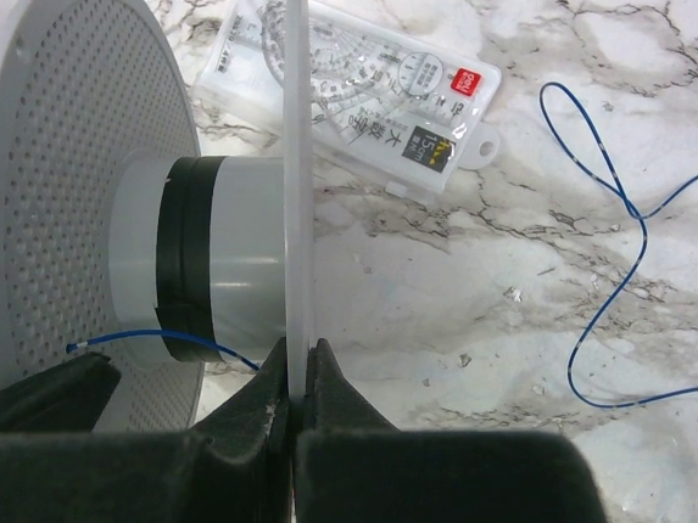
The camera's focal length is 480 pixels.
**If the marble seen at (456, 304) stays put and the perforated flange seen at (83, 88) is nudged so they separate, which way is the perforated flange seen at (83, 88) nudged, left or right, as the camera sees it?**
left

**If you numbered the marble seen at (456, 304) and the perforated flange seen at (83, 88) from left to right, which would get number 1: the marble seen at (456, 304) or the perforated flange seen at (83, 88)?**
the perforated flange

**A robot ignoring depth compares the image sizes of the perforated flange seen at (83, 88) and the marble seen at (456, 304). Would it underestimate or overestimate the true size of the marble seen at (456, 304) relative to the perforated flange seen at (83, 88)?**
underestimate

